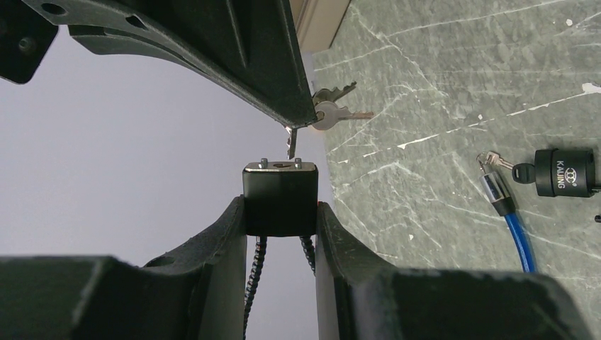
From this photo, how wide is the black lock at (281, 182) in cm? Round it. 3
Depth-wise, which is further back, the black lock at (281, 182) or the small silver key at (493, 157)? small silver key
